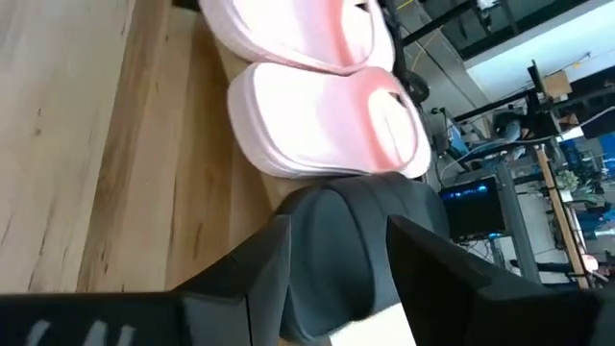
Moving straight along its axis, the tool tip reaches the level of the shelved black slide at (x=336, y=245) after 6.8 cm.
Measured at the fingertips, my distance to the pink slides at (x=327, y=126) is 14.3 cm.
